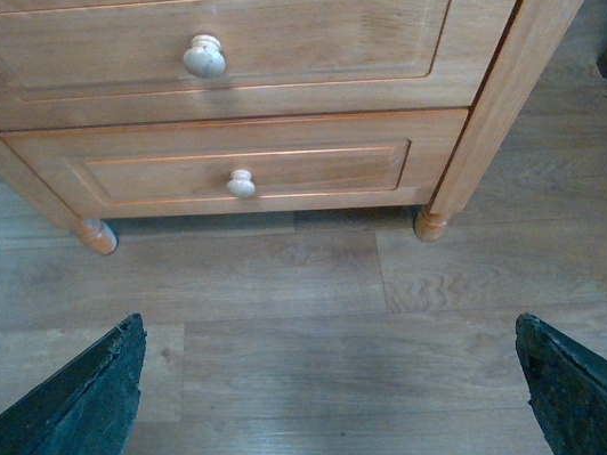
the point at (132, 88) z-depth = 31.1 centimeters
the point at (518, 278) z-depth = 55.4 centimeters
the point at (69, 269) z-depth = 57.2 centimeters
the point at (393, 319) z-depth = 53.5 centimeters
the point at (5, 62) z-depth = 28.4 centimeters
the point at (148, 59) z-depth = 28.9 centimeters
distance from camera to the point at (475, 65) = 30.6 centimeters
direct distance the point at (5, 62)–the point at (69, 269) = 34.9 centimeters
